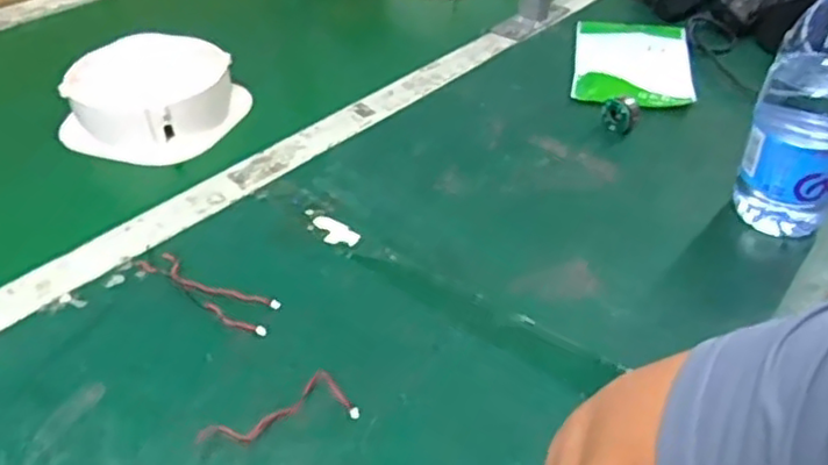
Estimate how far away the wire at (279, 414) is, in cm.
41.2
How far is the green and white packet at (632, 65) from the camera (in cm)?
77.3
